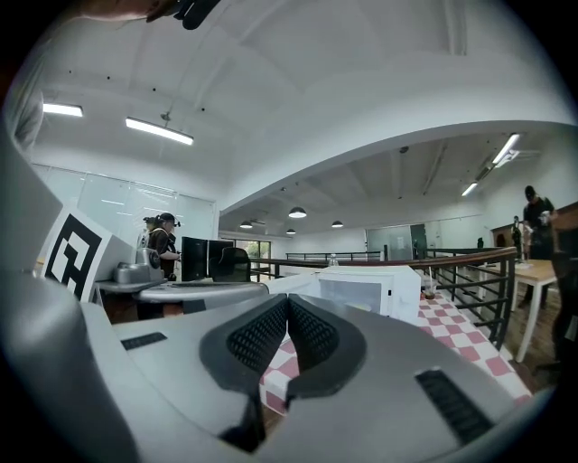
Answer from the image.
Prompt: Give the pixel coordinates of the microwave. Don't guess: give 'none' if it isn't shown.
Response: [362, 291]

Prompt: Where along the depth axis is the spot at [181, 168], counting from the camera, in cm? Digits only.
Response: 277

